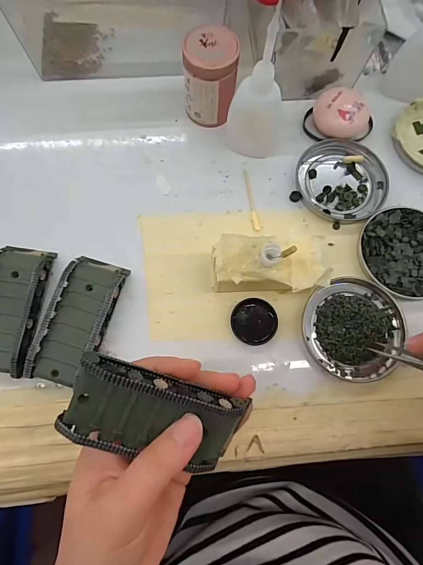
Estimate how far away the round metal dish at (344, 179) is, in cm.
30.6
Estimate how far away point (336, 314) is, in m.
0.264
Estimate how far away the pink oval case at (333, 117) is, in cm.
31.2
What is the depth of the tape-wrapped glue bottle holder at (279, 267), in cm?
26.4
